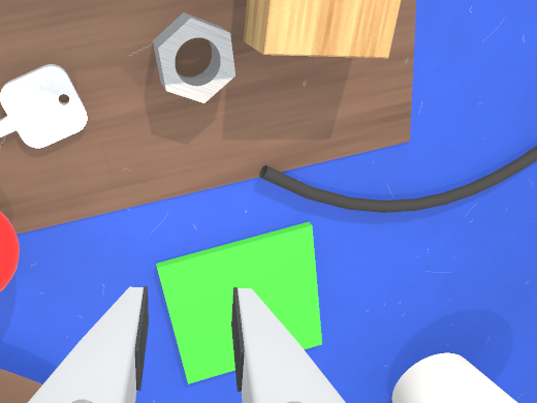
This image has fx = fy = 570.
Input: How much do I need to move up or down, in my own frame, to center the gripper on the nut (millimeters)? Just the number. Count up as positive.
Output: 38
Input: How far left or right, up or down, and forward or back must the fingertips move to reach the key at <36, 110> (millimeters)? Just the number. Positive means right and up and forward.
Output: -56, 25, 87
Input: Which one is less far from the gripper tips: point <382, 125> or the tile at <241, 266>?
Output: tile at <241, 266>
